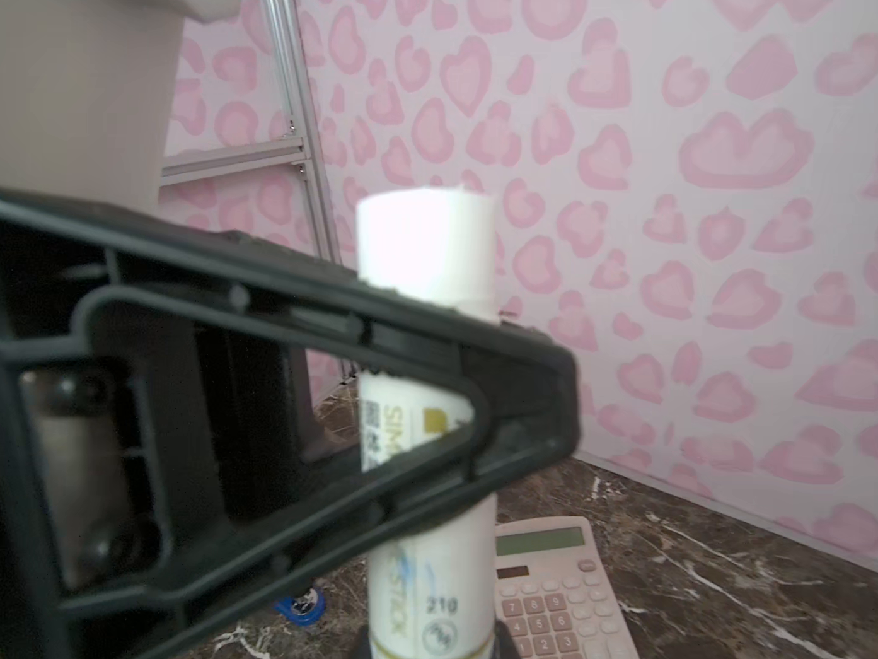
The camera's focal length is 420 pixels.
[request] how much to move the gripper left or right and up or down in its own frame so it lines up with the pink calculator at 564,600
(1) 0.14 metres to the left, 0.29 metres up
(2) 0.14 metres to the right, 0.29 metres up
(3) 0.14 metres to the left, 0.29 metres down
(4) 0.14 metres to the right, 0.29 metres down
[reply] (4)
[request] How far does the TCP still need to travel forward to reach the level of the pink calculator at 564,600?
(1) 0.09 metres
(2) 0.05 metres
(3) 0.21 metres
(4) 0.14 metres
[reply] (3)
